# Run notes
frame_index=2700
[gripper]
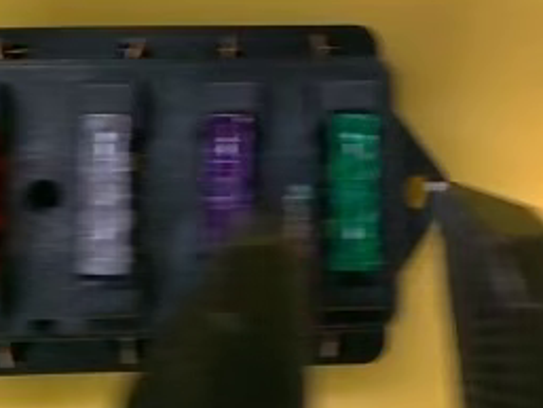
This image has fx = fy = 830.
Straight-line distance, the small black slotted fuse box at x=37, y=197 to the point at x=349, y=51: 4.9 centimeters.
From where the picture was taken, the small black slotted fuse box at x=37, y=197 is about 10.5 centimeters away.
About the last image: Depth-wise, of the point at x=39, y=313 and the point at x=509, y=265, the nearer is the point at x=509, y=265.
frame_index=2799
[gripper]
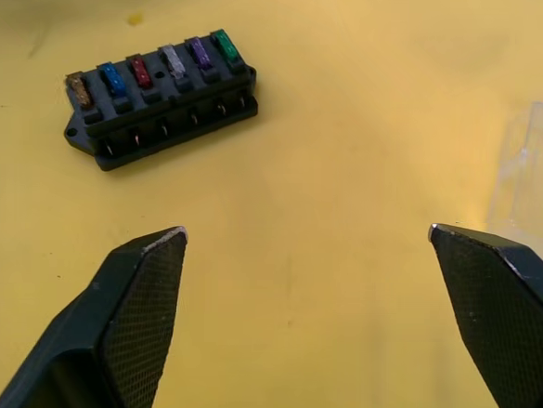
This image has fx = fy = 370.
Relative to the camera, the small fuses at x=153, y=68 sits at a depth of 18.9 centimeters.
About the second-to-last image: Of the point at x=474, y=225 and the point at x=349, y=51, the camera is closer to the point at x=474, y=225.
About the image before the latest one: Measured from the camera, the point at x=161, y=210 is 10.5 centimeters away.
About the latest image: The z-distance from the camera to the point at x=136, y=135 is 18.6 centimeters.
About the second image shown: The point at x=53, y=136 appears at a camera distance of 19.9 centimeters.
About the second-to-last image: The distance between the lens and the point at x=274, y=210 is 10.5 centimeters.
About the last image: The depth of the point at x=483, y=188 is 19.5 centimeters.
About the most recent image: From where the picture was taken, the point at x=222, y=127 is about 20.7 centimeters away.
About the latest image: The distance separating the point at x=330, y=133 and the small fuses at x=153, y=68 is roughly 10.2 centimeters.
